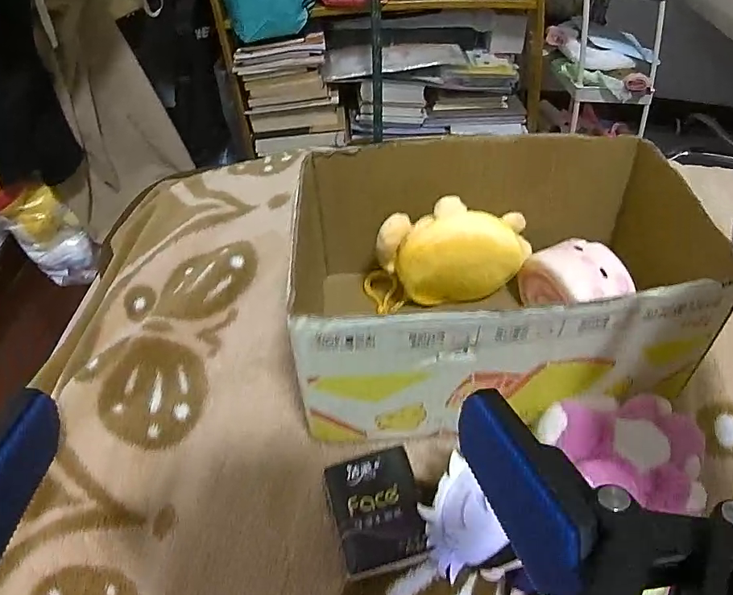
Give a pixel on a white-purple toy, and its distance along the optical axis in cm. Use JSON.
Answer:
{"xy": [461, 526], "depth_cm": 22.1}

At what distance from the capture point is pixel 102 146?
90.8cm

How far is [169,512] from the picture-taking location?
269 millimetres

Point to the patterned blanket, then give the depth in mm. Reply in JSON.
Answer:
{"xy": [187, 453], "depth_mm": 297}

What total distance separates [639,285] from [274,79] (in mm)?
865

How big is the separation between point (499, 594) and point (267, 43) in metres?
0.99

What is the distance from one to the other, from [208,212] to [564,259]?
0.34m

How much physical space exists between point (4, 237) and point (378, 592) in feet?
3.97

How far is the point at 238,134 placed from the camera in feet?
3.53

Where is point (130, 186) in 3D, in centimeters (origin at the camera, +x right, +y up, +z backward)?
(-52.5, 24.8, -100.4)

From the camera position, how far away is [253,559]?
0.804 feet

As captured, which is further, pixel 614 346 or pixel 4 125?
pixel 4 125

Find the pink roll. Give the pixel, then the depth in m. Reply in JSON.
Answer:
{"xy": [577, 280], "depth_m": 0.289}

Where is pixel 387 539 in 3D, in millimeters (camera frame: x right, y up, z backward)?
(16, -123, -232)

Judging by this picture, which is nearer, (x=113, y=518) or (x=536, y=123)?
(x=113, y=518)

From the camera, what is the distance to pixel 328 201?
329 mm

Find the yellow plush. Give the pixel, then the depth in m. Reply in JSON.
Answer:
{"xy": [461, 256], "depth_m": 0.302}

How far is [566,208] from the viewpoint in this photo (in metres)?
0.34

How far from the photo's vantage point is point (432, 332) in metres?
0.21

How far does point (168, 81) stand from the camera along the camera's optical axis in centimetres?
96.9

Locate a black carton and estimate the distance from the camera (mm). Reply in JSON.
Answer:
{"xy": [376, 510], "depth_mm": 242}
